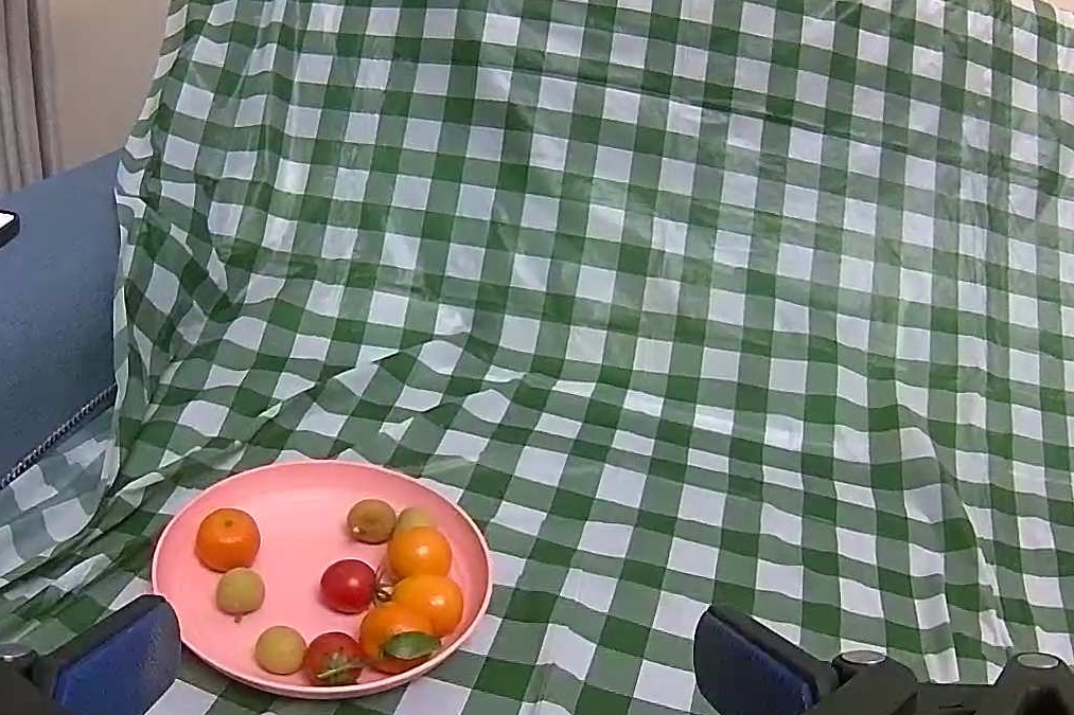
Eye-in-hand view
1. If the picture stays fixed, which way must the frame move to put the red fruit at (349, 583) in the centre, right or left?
left
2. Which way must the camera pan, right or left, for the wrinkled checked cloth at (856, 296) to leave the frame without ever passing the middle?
left
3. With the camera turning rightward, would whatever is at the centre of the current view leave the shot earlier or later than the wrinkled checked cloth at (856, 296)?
earlier
